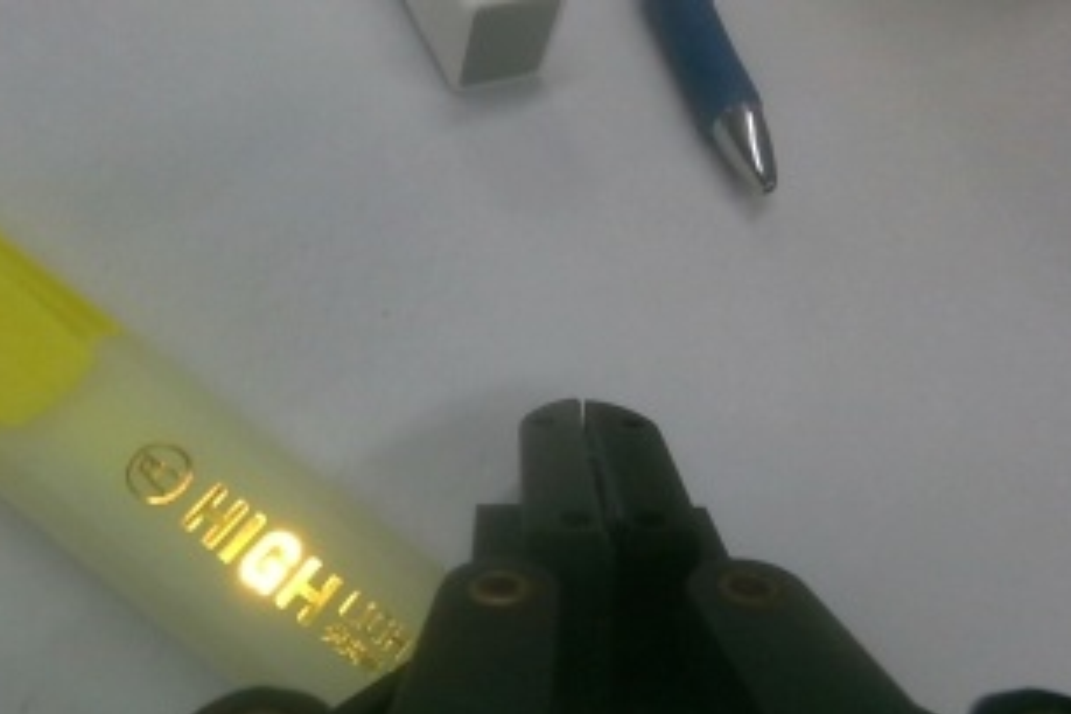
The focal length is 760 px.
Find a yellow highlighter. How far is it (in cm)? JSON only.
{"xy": [190, 512], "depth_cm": 8.6}
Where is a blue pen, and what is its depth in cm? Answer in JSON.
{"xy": [715, 82], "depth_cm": 14.0}
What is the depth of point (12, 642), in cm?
9.0
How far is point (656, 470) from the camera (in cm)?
8.4
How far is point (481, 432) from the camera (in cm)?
11.3
